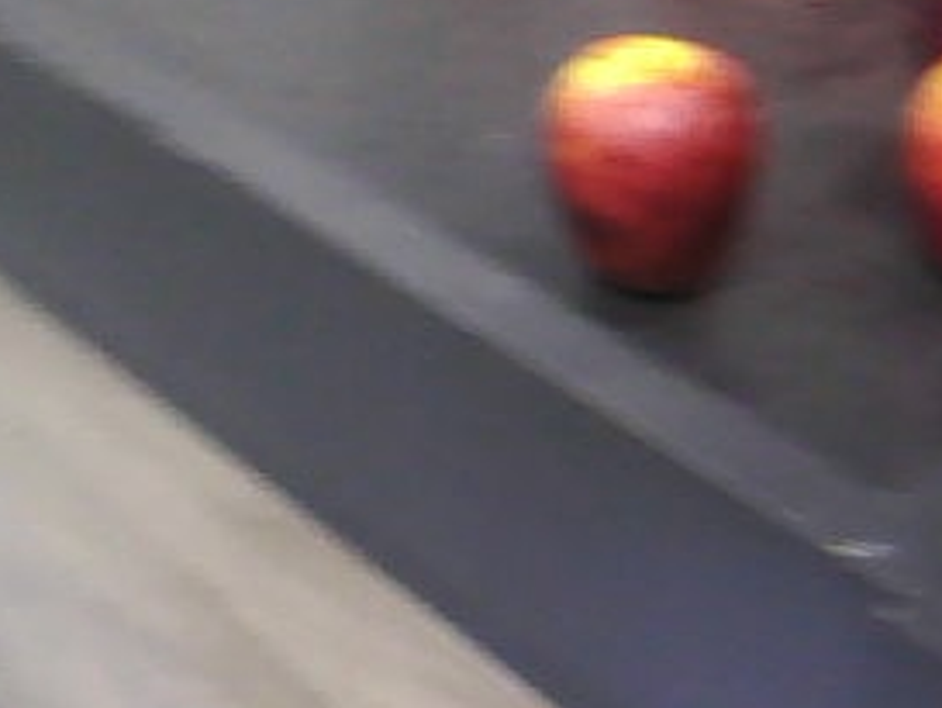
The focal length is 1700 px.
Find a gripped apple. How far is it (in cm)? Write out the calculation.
Pixel: (650, 119)
Endpoints: (652, 36), (652, 295)
Size in the image = 295 - 36 = 259 px
Physical size: about 8.8 cm
Depth = focal length * physical size / size in the image = 1700 * 8.8 / 259 = 57.8 cm
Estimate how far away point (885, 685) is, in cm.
38.2
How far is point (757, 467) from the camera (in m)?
0.41
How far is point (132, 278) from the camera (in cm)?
58.6
